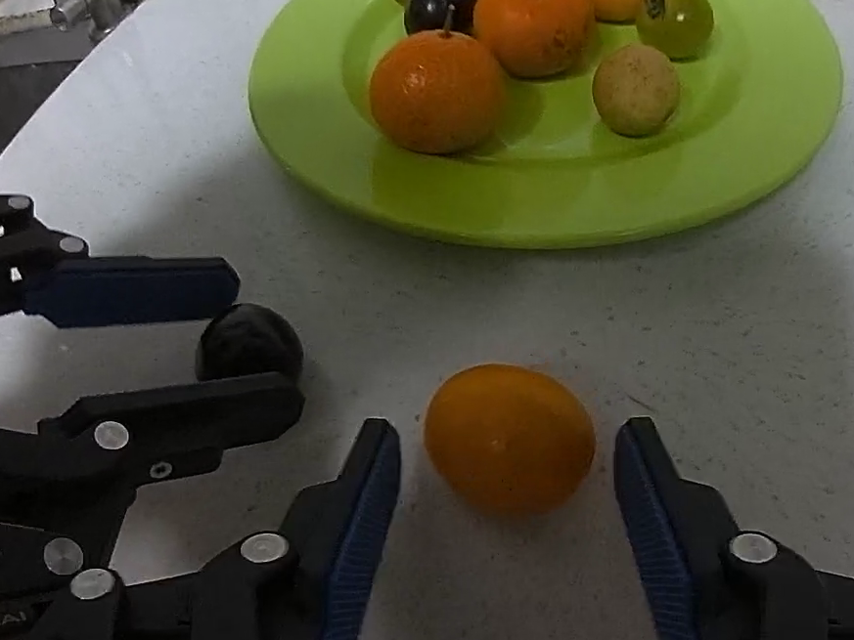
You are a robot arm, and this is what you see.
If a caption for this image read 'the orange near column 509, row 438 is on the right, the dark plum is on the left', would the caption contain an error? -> No
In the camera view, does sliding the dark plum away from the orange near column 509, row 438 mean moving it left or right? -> Left
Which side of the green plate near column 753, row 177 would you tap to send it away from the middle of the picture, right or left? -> Left
